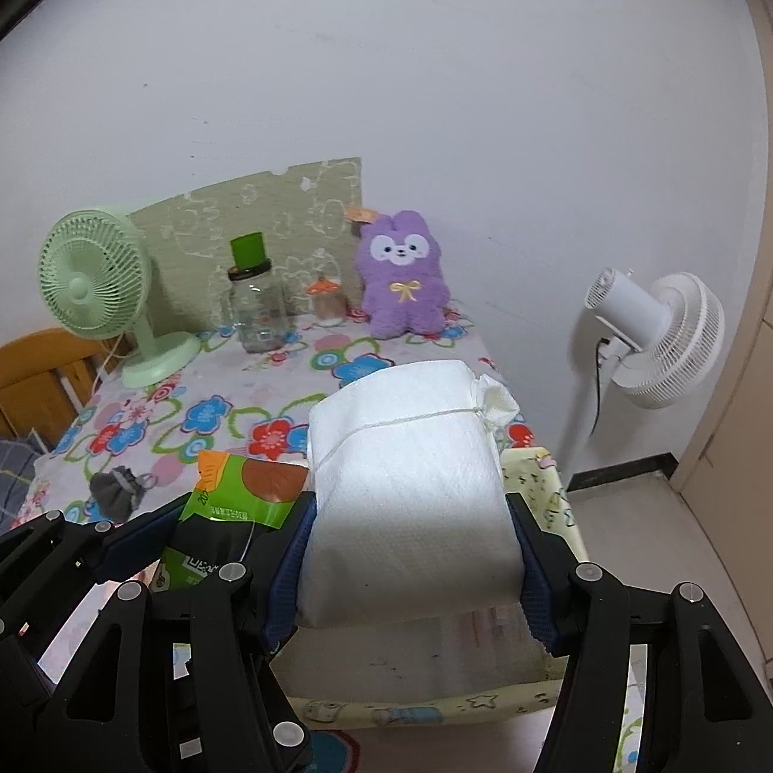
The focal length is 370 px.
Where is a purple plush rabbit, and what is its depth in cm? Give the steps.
Position in the image: (398, 256)
Endpoints: (363, 280), (440, 269)
Span in the image = √((440 − 363)² + (280 − 269)²) = 78 px
Physical span ≈ 12.2 cm
Depth = focal length × physical span ÷ span in the image = 370 × 12.2 ÷ 78 = 57.9 cm
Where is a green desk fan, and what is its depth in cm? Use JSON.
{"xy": [114, 283], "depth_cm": 36.8}
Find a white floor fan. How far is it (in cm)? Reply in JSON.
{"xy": [666, 342], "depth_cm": 52.9}
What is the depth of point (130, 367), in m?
0.523
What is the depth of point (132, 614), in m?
0.053
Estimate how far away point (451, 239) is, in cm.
61.8
